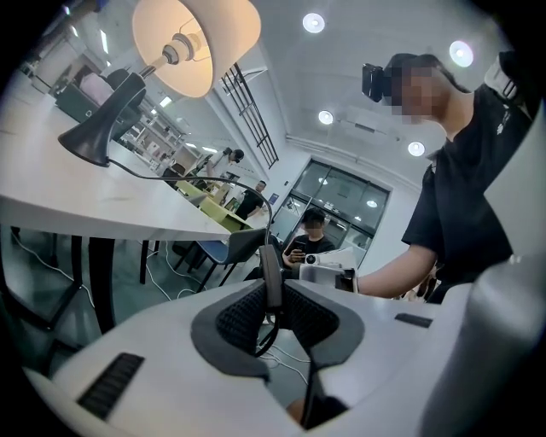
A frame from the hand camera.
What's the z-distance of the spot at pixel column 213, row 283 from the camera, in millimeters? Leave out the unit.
1242
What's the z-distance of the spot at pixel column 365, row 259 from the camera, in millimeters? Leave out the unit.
3427
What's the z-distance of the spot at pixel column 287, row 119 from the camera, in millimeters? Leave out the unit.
4433
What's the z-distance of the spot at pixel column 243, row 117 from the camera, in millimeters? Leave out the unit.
3054
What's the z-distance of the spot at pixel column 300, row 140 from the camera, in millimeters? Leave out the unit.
4801
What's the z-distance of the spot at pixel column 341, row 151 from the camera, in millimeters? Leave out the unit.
4152
